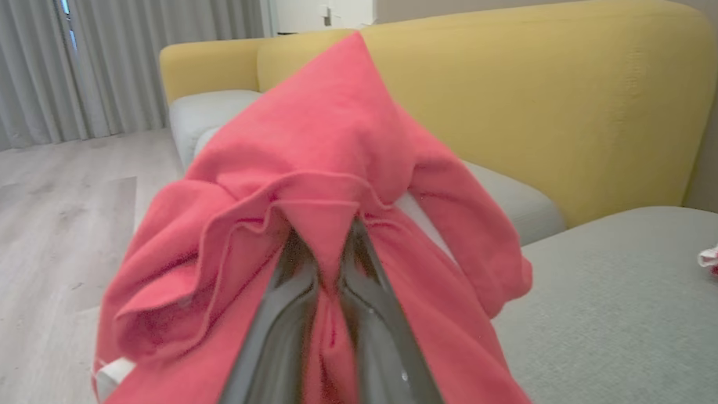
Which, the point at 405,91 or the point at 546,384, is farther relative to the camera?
the point at 405,91

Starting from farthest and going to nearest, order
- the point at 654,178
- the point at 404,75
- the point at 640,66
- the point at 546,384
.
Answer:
the point at 404,75, the point at 654,178, the point at 640,66, the point at 546,384

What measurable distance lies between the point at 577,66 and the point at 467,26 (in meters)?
0.339

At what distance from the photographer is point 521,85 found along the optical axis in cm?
82.3

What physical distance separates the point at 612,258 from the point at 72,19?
3537mm

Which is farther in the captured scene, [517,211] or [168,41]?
[168,41]

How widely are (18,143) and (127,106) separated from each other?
0.845m

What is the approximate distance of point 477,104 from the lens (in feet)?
3.076

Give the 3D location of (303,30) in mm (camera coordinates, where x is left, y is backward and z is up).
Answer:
(369, -2515, 1141)

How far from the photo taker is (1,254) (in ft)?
4.006

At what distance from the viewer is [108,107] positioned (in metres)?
2.901

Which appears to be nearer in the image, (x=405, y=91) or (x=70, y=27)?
(x=405, y=91)

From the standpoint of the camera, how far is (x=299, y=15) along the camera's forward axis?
2.512 metres

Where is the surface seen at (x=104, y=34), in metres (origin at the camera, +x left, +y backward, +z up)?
(1.955, -2.743, 1.298)

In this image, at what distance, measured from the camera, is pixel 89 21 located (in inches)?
105.10

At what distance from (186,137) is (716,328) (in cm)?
163.8

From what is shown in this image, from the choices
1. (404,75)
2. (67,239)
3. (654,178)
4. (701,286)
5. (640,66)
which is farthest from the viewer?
(67,239)

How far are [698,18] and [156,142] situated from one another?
282.1cm

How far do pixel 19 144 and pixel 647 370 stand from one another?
3733 mm

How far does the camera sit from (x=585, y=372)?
30.4cm

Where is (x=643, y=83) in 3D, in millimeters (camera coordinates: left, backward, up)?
(-475, -664, 199)

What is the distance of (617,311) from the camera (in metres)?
0.373

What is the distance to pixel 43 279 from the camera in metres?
1.080
